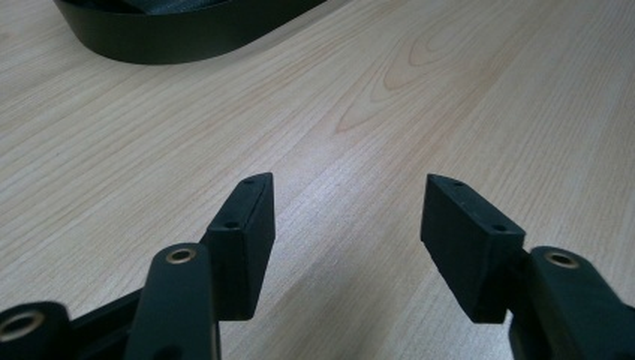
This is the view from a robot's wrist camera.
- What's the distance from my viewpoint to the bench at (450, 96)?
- 186 mm or so.
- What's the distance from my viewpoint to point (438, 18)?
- 238 mm or so.
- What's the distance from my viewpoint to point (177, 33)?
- 185 mm or so.
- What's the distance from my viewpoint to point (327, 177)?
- 151 mm or so.
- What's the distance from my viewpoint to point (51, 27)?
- 220 mm or so.
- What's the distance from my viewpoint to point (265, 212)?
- 88 mm or so.
